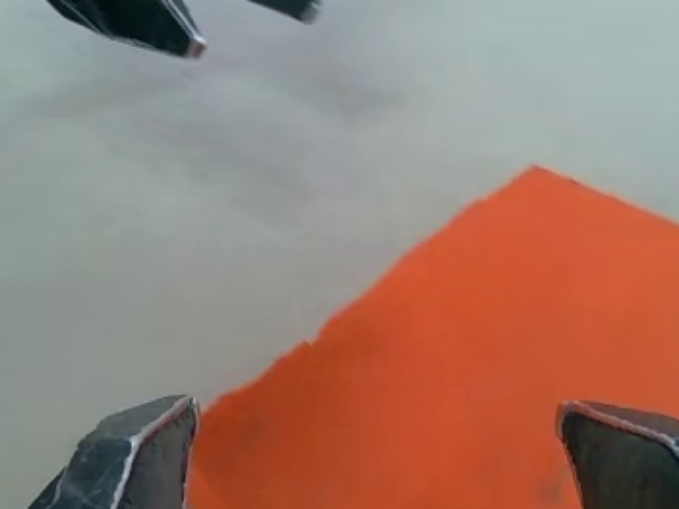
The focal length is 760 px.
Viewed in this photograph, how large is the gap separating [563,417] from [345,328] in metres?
0.07

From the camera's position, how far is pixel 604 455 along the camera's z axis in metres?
0.09

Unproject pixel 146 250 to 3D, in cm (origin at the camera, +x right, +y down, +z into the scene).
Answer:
(-4.7, -0.1, 18.5)

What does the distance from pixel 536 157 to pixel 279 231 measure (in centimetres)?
7.4

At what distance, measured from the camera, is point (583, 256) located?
0.617ft

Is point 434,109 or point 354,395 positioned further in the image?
point 434,109

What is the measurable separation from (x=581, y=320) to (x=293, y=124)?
0.311 ft

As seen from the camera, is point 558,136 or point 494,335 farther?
point 558,136

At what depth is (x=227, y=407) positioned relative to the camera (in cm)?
15.8

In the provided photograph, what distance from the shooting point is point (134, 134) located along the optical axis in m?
0.21

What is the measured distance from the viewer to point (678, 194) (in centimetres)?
20.3

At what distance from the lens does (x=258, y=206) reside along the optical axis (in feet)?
0.64

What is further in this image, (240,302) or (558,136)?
(558,136)

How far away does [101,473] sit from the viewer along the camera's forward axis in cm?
7.0

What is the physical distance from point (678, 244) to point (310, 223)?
0.303 ft

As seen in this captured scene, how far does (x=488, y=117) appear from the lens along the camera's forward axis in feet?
0.72

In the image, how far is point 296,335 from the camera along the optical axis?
6.71 inches

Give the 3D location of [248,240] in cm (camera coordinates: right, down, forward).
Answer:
(-2.2, -0.3, 18.8)

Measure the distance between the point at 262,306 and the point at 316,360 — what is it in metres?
0.02

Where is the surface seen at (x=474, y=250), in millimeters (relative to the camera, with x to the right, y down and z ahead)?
(33, -1, 188)

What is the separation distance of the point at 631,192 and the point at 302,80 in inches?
3.84
